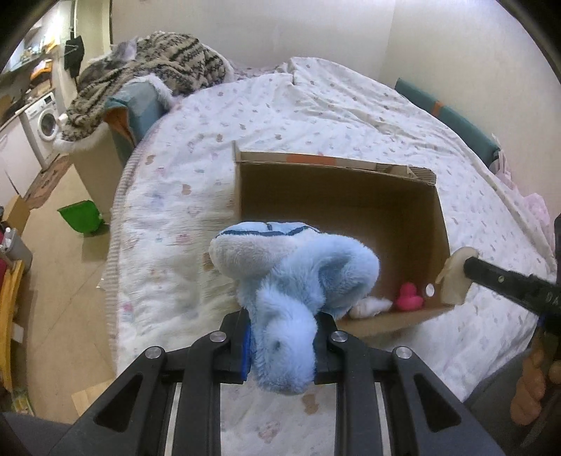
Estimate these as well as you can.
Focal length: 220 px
What's the distance to the spot at (382, 126) from the camera position (meters)? Return JSON.
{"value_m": 0.725}
How much distance lies between the spot at (152, 314) and the spot at (446, 134), point to point (meters)? Return JSON.
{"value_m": 1.289}
Estimate depth: the spot at (129, 351). Measure in meters. Return JSON.
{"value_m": 0.199}
As seen in the photo, which lies farther from the camera: the spot at (292, 184) or the spot at (455, 291)? Return JSON.
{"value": "spot at (292, 184)"}
